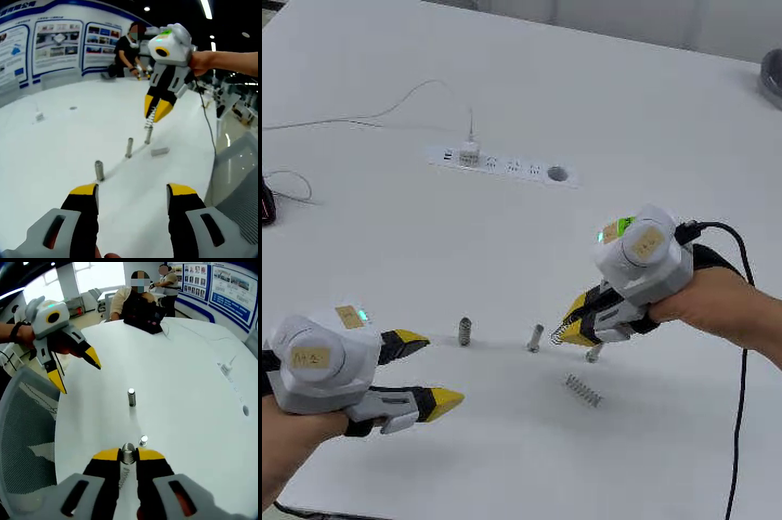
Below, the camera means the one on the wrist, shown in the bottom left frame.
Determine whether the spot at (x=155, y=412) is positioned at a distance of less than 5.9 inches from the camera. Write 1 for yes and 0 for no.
0
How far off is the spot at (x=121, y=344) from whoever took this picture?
Around 42.9 centimeters.
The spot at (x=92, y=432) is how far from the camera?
About 24.2 centimeters.
